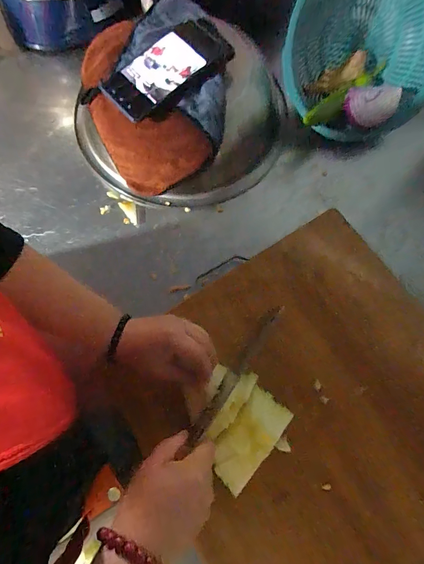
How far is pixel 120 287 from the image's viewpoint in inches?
18.81

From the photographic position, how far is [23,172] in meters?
0.543

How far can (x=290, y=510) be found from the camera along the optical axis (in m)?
0.410

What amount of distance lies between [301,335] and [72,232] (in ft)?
1.271

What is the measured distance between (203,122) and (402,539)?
58.9cm

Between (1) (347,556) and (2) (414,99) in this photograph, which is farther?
(2) (414,99)

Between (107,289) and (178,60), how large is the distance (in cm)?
33.2

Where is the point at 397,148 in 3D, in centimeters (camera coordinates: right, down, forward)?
(31.9, -23.0, 55.5)

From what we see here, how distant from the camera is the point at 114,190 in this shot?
0.537 meters

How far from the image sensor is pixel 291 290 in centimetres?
47.6

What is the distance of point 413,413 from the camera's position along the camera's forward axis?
43.2cm

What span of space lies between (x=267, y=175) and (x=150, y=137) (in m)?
0.202

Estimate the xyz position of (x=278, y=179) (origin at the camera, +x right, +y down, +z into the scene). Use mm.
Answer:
(112, -173, 543)

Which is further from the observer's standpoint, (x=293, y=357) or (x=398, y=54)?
(x=398, y=54)

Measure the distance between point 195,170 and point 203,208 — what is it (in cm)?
6.4

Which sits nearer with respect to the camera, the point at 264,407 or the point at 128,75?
the point at 264,407

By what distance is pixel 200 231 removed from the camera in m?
0.521

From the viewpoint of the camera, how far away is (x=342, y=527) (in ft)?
1.322

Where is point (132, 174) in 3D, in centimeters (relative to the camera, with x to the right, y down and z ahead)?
(-12.5, -17.0, 50.8)

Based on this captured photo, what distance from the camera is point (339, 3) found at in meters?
0.499

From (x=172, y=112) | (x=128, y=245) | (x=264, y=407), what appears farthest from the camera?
(x=128, y=245)

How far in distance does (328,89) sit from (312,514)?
0.662 metres

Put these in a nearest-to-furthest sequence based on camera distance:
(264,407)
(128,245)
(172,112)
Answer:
1. (264,407)
2. (172,112)
3. (128,245)
